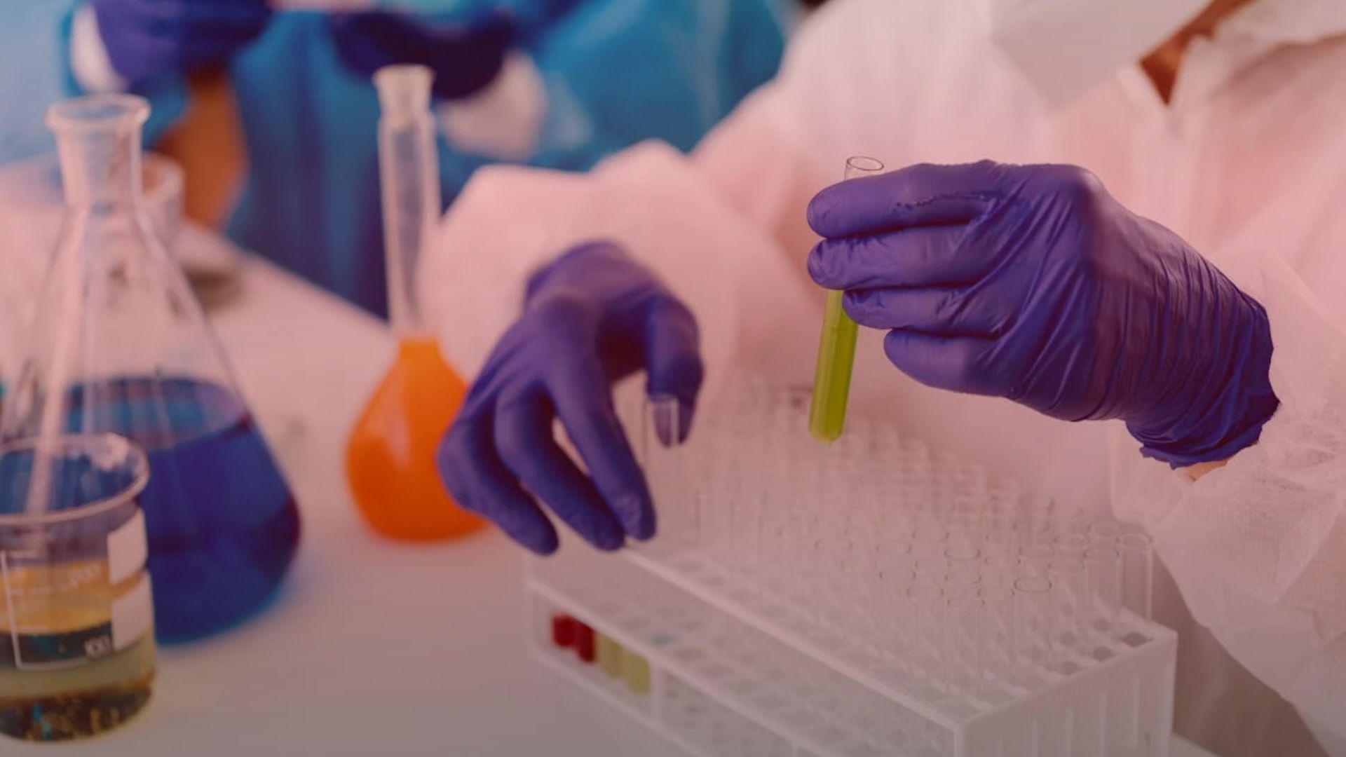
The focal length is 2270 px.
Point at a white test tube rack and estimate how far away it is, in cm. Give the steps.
Location: (823, 676)
Edge pixels: (532, 617), (1167, 725)
Size in pixels = sqrt((1167 - 532)^2 + (725 - 617)^2) = 644 px
Real size ≈ 22.6 cm
Depth = focal length * real size / size in pixels = 2270 * 22.6 / 644 = 79.7 cm
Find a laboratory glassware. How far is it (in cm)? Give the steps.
Location: (419, 361)
Edge pixels: (406, 66), (411, 539)
Size in pixels = sqrt((411 - 406)^2 + (539 - 66)^2) = 473 px
Real size ≈ 20.4 cm
Depth = focal length * real size / size in pixels = 2270 * 20.4 / 473 = 97.9 cm
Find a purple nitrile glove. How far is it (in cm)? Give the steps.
Location: (1047, 303)
Edge pixels: (809, 206), (1274, 396)
Size in pixels = sqrt((1274 - 809)^2 + (396 - 206)^2) = 502 px
Real size ≈ 16.7 cm
Depth = focal length * real size / size in pixels = 2270 * 16.7 / 502 = 75.5 cm
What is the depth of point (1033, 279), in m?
0.74
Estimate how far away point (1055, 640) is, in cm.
77.1
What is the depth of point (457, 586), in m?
0.96
